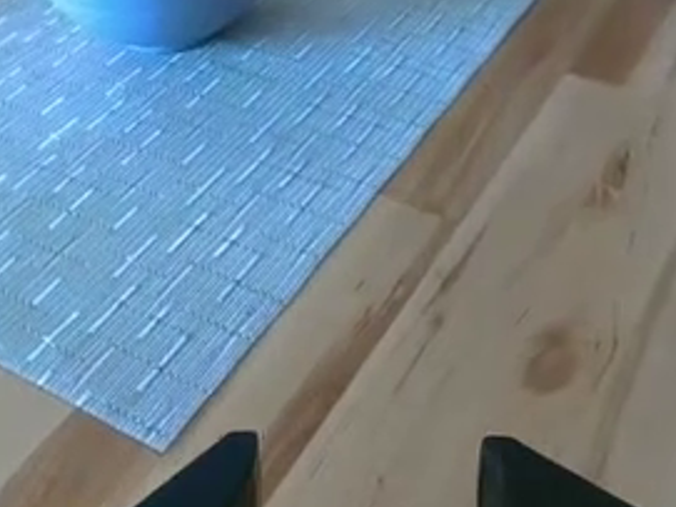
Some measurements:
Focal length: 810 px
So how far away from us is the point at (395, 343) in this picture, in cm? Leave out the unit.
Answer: 33
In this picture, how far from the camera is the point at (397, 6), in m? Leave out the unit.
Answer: 0.53
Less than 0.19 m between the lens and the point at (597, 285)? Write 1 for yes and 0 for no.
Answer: 0
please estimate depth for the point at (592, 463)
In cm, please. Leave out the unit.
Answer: 29
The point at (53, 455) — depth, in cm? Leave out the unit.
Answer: 29
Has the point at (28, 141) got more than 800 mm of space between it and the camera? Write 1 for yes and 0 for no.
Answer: 0
